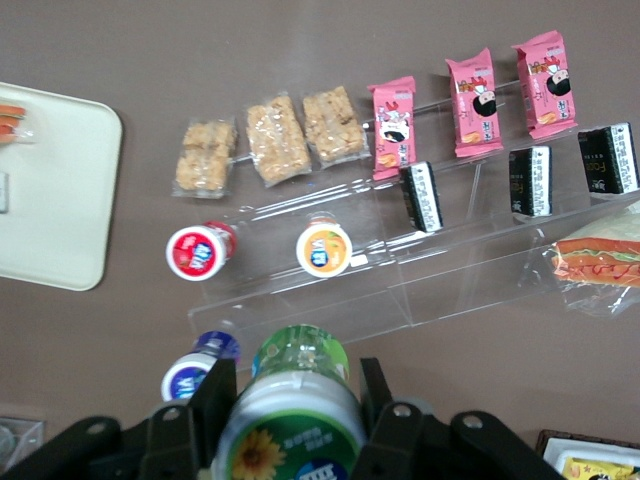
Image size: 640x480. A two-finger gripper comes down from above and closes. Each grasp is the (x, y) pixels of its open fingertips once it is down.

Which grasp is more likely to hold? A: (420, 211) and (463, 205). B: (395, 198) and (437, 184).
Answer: B

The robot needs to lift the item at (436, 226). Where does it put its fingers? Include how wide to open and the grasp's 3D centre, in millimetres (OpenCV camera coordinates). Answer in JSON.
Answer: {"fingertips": [[395, 202], [439, 191]], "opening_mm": 51, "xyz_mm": [105, -49, 434]}

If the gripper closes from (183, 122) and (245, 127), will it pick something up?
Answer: No

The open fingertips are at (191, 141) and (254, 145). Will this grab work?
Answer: No

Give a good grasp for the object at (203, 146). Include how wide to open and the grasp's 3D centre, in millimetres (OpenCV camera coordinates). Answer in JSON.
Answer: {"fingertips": [[176, 153], [240, 160]], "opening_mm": 85, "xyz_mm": [-154, -111, 512]}

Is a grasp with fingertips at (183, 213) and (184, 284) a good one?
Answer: Yes

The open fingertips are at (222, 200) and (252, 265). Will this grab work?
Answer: No

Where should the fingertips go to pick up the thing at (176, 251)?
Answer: [[187, 218], [220, 281]]

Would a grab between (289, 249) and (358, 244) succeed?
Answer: Yes

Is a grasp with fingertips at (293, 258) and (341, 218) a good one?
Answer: Yes

